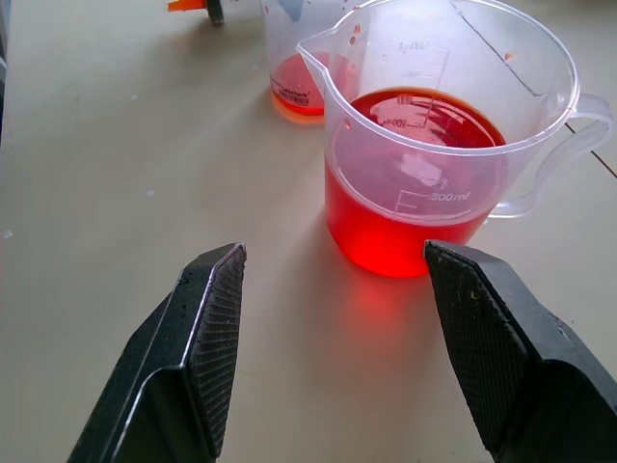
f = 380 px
Operator: Tell me how far into the scene the spot at pixel (366, 54) sits, measured from the camera. Say it as you would aloud.
Robot: Eighteen centimetres
Operator: Depth reading at the spot at pixel (407, 203)? Say it as you would aloud.
Robot: Fifteen centimetres
Operator: The spot at pixel (199, 46) — depth? Say it as you would aloud.
Robot: Thirty-two centimetres
Operator: Let me know whether the spot at pixel (388, 206) is farther from the camera than 10 centimetres.
Robot: Yes
Operator: What's the depth of the spot at pixel (271, 109) in this frame? Say it as you would aloud.
Robot: Twenty-eight centimetres
Operator: Measure the straight-line distance from the spot at pixel (358, 118) to the spot at pixel (407, 203). Say it as you would aloud.
Robot: Four centimetres
